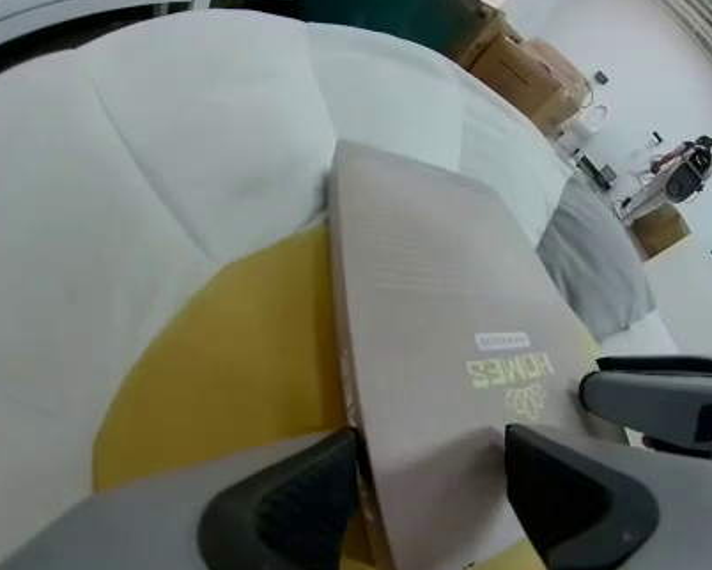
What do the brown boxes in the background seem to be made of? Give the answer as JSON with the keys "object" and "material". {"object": "brown boxes", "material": "cardboard"}
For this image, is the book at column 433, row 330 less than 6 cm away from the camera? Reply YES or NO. NO
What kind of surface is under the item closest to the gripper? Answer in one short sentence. It is a soft-looking padded surface in white and yellow.
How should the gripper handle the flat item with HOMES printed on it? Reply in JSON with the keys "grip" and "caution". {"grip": "close the jaws gently on its opposite edges", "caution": "avoid squeezing hard enough to dent or crease it"}
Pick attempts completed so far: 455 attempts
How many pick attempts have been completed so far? 455 attempts
